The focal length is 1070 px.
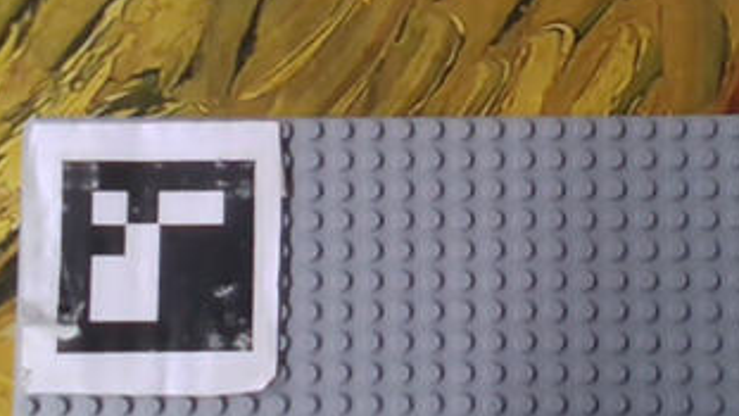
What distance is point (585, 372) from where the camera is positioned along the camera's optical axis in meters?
0.269

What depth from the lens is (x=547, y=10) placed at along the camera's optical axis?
0.285 metres

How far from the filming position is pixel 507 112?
283mm

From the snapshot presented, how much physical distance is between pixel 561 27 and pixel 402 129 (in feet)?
0.166

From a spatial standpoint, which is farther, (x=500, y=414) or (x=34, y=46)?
(x=34, y=46)

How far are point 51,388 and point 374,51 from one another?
12.1 cm

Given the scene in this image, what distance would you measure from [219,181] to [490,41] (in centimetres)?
8.0

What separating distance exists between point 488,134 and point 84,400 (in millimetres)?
124

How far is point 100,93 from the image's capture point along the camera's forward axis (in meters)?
0.297

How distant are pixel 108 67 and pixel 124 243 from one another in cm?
4.7

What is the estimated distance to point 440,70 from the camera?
0.940 feet

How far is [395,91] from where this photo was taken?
28.8 cm

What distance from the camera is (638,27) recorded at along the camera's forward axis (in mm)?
281

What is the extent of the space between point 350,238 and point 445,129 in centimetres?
3.8

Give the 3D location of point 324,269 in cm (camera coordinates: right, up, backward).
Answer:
(-1.2, -1.6, -28.3)

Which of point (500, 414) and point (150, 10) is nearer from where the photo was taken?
point (500, 414)

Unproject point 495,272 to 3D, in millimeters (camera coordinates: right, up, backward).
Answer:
(32, -17, -275)

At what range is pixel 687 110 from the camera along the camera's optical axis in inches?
10.90

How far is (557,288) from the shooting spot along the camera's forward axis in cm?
27.3

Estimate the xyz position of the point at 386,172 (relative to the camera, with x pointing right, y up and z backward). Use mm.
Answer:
(4, 9, -283)
